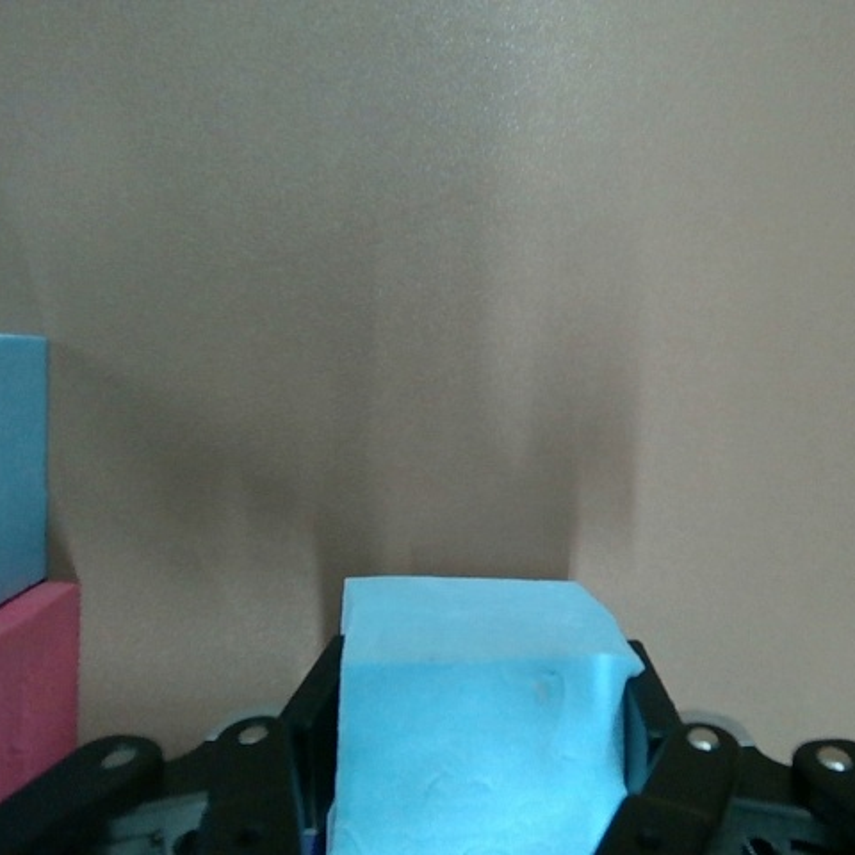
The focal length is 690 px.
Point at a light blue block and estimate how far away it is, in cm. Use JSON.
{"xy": [483, 684], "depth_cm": 12.4}
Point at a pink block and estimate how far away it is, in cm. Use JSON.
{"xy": [16, 658], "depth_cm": 14.6}
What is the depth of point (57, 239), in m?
0.16
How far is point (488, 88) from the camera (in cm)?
17.6
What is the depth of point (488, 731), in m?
0.12
